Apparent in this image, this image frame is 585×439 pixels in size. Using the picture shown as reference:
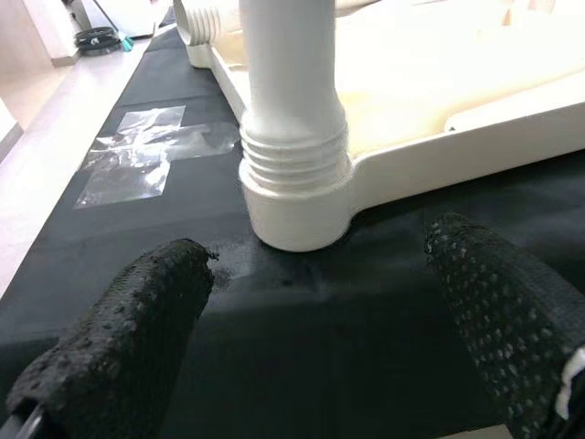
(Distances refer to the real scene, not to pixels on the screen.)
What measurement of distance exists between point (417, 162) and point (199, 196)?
0.124 metres

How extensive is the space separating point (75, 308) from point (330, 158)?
12.7 centimetres

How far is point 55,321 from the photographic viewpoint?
15.7 centimetres

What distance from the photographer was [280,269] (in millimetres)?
170

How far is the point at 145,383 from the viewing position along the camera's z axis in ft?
0.208

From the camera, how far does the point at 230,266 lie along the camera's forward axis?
0.568 ft

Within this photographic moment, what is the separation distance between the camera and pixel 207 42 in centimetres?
36.1

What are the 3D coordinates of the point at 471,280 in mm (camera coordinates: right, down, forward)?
(37, 12, 79)

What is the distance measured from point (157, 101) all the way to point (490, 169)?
0.286m

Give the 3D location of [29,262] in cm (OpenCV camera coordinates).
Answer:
(-13.5, 2.1, 18.7)

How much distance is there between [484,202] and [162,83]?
330mm

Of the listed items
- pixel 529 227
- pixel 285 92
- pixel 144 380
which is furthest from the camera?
pixel 529 227

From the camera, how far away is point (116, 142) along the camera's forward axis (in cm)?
28.7

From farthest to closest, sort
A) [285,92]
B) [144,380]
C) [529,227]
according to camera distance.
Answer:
[529,227]
[285,92]
[144,380]

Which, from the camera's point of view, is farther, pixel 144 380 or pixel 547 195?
pixel 547 195

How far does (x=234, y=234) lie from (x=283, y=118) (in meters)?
0.075

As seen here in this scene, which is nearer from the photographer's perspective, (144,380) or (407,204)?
(144,380)

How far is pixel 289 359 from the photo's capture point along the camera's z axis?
156 millimetres

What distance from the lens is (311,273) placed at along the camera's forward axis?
0.545ft

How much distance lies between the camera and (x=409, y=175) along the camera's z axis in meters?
0.187

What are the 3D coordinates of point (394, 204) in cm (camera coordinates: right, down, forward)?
(5.1, -0.9, 19.5)

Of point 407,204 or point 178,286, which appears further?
point 407,204

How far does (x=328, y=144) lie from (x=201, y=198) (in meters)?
0.102
